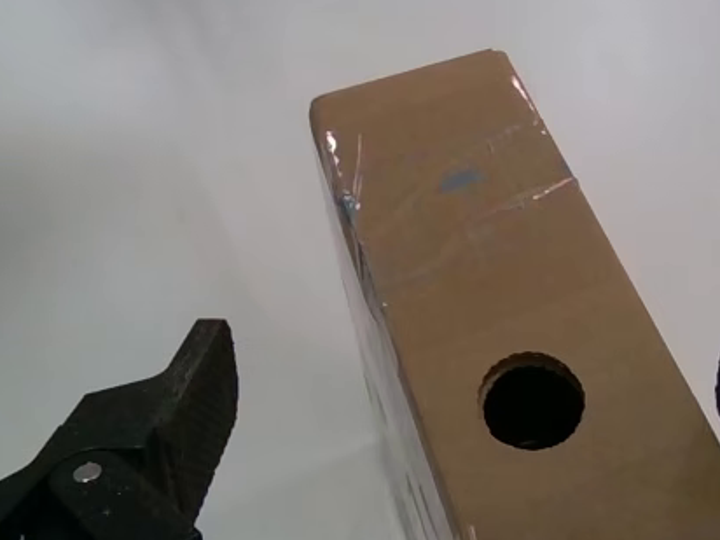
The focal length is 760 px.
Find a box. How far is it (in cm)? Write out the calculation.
Location: (507, 331)
Edges: (416, 415), (654, 324)
Size in pixels = √((654 − 416)² + (415 − 324)²) = 255 px
Real size ≈ 4.6 cm
Depth = focal length × real size / size in pixels = 760 × 4.6 / 255 = 13.7 cm
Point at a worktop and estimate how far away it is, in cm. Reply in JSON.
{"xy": [70, 140], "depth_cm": 50.0}
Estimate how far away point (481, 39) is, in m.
0.52
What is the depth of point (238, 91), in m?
0.51
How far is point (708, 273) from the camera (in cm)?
42.3
